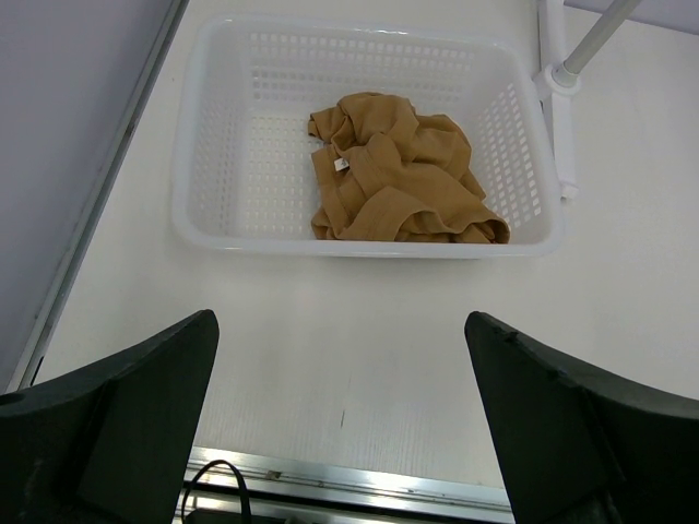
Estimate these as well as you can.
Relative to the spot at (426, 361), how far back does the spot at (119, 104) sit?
About 0.077 metres
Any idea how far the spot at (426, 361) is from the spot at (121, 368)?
About 0.370 metres
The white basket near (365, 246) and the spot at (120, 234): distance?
About 0.263 metres
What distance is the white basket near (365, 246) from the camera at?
About 0.357 metres
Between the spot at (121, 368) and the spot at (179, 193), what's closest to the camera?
The spot at (121, 368)
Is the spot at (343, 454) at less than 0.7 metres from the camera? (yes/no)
Yes
